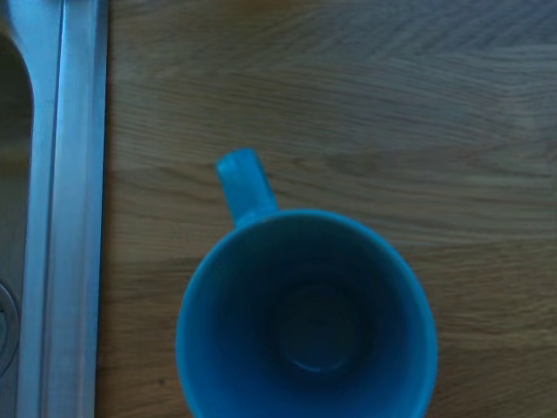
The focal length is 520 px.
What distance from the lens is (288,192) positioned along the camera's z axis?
277mm

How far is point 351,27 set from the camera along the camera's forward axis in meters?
0.288

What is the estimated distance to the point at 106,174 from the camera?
290 millimetres

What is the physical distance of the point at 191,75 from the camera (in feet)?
0.967

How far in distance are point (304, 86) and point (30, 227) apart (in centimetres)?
16.5

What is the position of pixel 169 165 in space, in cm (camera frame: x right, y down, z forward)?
(-6.4, -2.5, 28.7)

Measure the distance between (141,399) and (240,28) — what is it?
0.206 meters

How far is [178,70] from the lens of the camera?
29.6 centimetres

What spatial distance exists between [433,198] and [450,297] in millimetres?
50

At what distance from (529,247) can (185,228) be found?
0.175m

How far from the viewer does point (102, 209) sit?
0.286 metres

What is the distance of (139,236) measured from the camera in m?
0.282

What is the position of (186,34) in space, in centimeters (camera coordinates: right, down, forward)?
(-5.6, -10.1, 29.9)

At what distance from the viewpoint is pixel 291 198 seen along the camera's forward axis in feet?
0.907

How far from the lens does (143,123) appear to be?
29.3cm

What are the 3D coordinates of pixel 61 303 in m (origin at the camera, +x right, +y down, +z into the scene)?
(-0.115, 0.047, 0.270)

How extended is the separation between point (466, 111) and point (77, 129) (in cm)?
20.8

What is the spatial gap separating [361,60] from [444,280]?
125 millimetres
